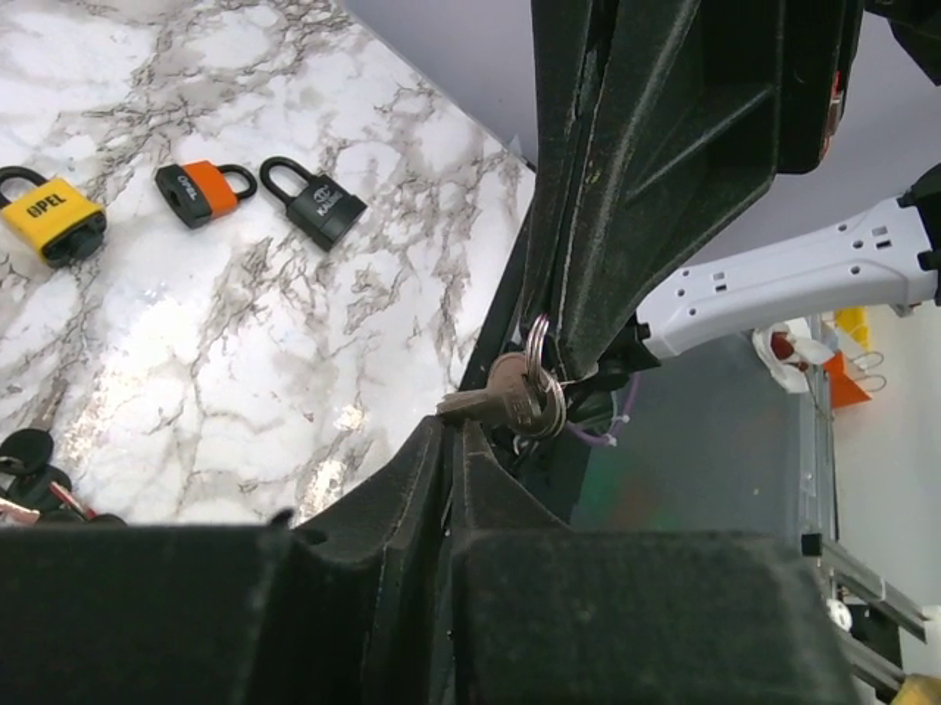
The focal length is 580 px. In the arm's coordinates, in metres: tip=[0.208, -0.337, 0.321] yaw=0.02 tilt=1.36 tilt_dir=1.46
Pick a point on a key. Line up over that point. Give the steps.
Key: pixel (27, 448)
Where the gripper would land: (449, 432)
Gap right in the image ≈ -0.117 m
Gap up in the image ≈ 0.049 m (measured in the arm's xy plane; from this camera angle, the point appears below the landing spot)
Image right, in the arm's axes = (cos(yaw), sin(yaw)) = (cos(0.02), sin(0.02)) = (1.000, 0.020)
Image up, in the arm's axes = (-sin(yaw), cos(yaw)) = (-0.020, 1.000)
Move = gap right × image right + gap up × image up = -0.117 × (1.000, 0.020) + 0.049 × (-0.020, 1.000) = (-0.118, 0.047) m
Target = tip + move = (0.208, -0.337) + (-0.118, 0.047) = (0.090, -0.290) m
Distance to move = √((-0.118)² + 0.047²) = 0.127 m
Lined up before moving (within 0.02 m)? 0.127 ≥ 0.02, so no
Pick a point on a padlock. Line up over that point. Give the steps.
Padlock: pixel (53, 219)
Where the gripper would land: (449, 432)
Gap right in the image ≈ -0.141 m
Gap up in the image ≈ 0.190 m
Image right, in the arm's axes = (cos(yaw), sin(yaw)) = (cos(0.02), sin(0.02)) = (1.000, 0.020)
Image up, in the arm's axes = (-sin(yaw), cos(yaw)) = (-0.020, 1.000)
Move = gap right × image right + gap up × image up = -0.141 × (1.000, 0.020) + 0.190 × (-0.020, 1.000) = (-0.145, 0.187) m
Target = tip + move = (0.208, -0.337) + (-0.145, 0.187) = (0.063, -0.150) m
Distance to move = √((-0.145)² + 0.187²) = 0.237 m
Lined up before moving (within 0.02 m)? 0.237 ≥ 0.02, so no
